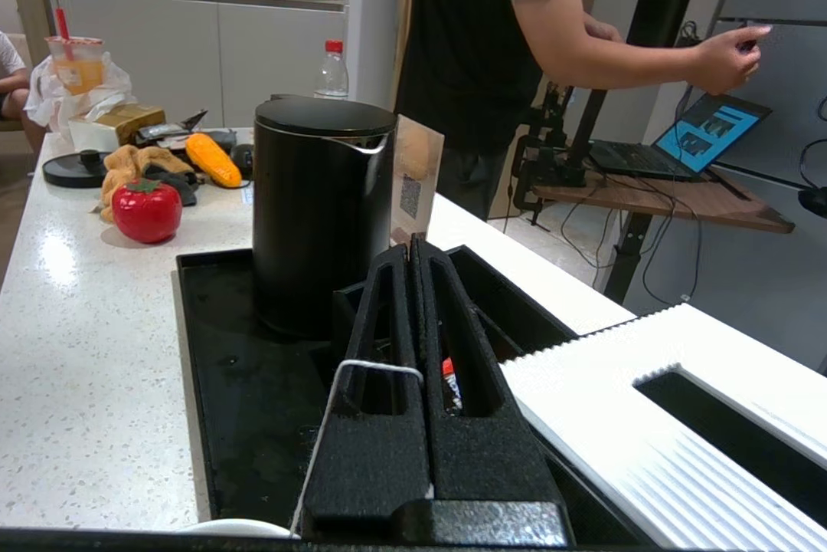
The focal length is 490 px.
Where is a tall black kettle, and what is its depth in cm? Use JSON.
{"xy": [325, 139], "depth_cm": 35.9}
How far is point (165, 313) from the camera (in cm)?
47.0
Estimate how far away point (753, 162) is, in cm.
122.9
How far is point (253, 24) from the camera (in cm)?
185.5
